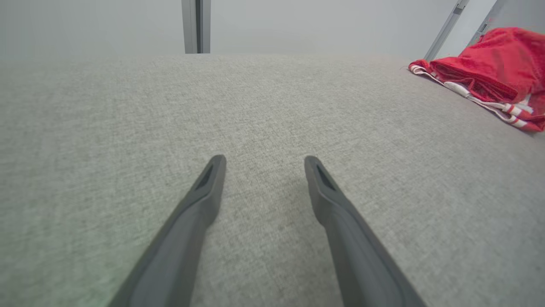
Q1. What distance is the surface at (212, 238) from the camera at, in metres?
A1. 0.083 m.

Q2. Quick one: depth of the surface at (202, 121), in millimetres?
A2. 133 mm.

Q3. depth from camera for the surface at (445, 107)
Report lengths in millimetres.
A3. 224 mm.

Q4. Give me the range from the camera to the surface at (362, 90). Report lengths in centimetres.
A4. 21.2 cm.

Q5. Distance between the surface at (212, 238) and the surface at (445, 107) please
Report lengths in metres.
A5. 0.271 m.

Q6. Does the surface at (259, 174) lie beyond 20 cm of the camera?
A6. No.

